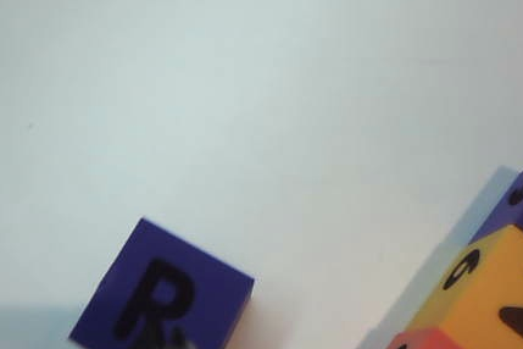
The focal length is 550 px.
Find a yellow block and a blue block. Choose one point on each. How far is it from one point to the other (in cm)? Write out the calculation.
Yellow block: at (510, 302), depth ~ 19.9 cm
Blue block: at (162, 277), depth ~ 20.7 cm
Difference across the image ~ 12.5 cm
Depth difference = 20.7 - 19.9 = 0.8 cm
Distance = sqrt(difference across the image**2 + depth difference**2) = sqrt(12.5**2 + 0.8**2) = 12.5 cm
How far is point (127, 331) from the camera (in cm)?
19.9
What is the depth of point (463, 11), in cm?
31.1
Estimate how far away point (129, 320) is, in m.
0.201
